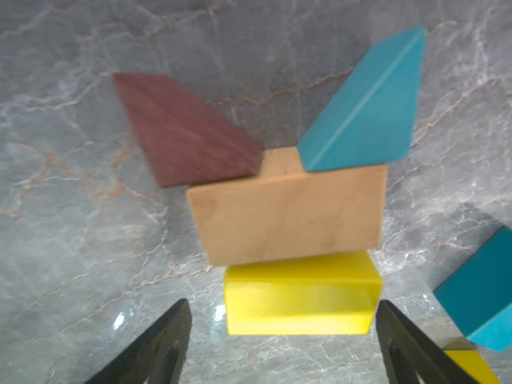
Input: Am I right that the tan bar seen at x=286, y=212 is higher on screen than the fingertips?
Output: Yes.
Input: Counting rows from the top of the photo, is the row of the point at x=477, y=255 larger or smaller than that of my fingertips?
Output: Smaller.
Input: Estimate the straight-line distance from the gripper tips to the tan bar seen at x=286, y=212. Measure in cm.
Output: Around 5.5 cm.
